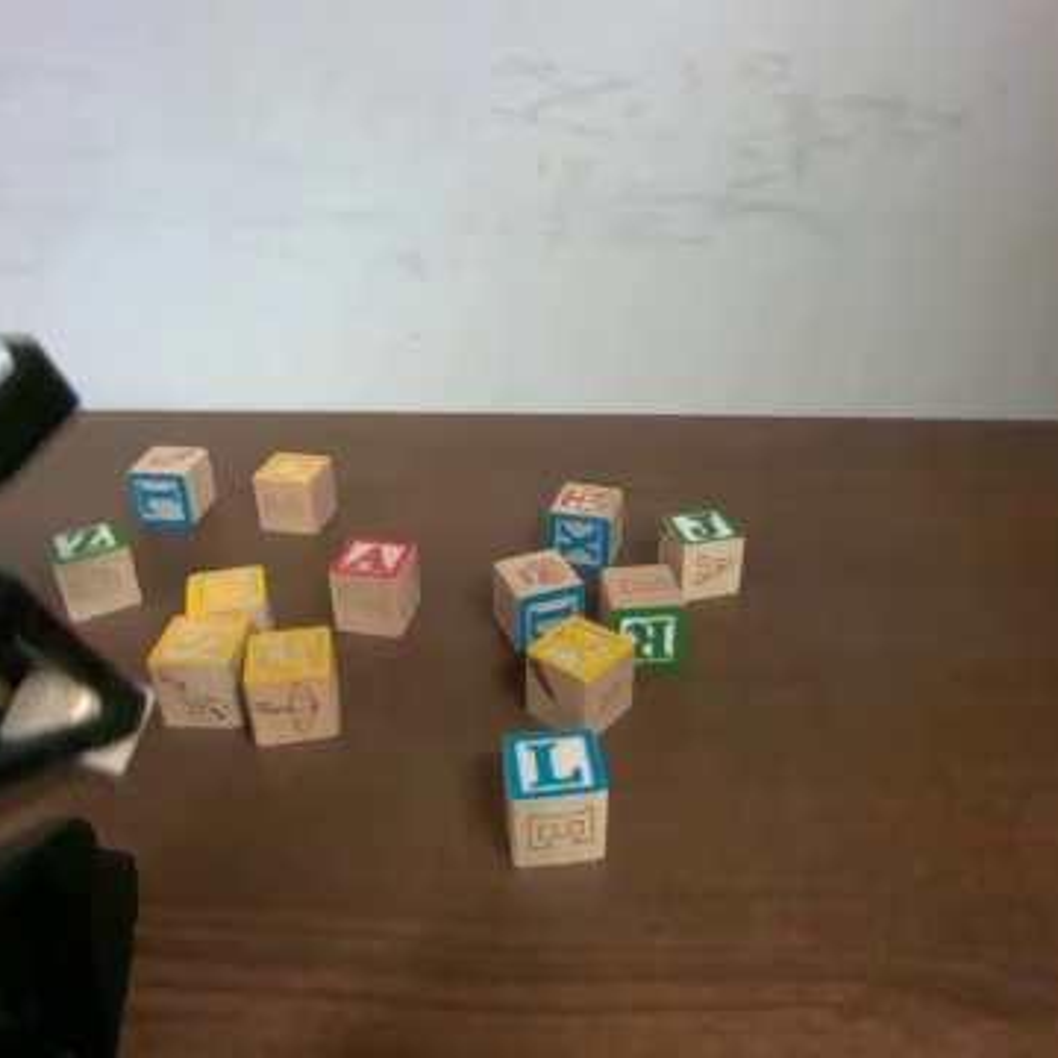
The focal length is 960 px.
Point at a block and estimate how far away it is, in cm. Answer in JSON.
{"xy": [556, 762], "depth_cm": 30.4}
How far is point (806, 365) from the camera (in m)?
0.621
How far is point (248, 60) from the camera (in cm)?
52.9
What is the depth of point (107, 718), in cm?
30.4
